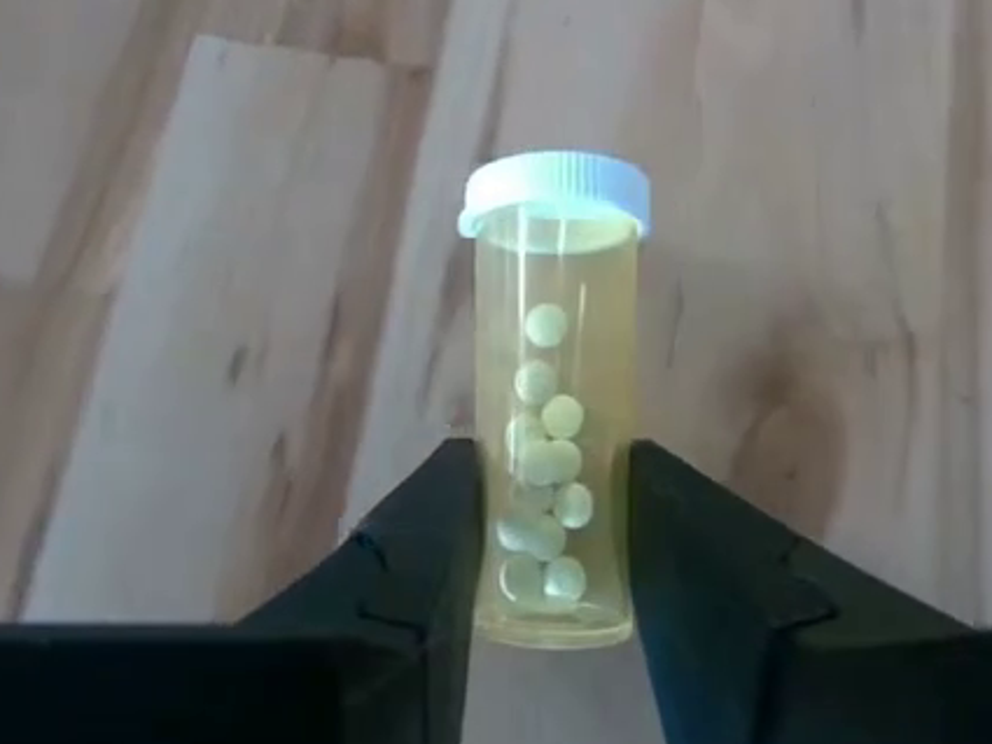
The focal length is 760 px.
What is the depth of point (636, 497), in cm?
9.3
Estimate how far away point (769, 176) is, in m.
0.126
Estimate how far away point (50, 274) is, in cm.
12.4
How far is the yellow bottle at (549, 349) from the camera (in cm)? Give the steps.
Actual span ≈ 6.2 cm
Edge pixels: (536, 647), (558, 153)
Span in pixels = √((558 - 536)² + (647 - 153)²) = 494 px
Depth = focal length × actual span / span in pixels = 760 × 6.2 / 494 = 9.5 cm
